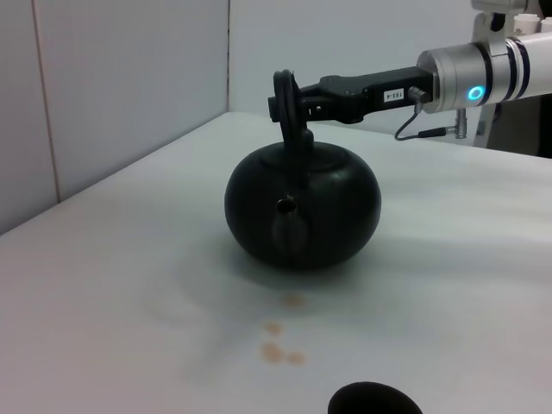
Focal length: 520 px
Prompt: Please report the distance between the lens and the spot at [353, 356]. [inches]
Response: 14.2 inches

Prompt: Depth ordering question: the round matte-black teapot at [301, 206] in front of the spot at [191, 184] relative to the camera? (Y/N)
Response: Y

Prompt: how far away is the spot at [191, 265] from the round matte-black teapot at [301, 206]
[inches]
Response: 4.7 inches

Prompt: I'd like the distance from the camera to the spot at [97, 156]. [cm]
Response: 59.9 centimetres

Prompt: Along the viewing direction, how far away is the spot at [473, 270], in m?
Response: 0.468 metres

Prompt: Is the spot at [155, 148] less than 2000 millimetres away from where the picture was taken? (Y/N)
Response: Y

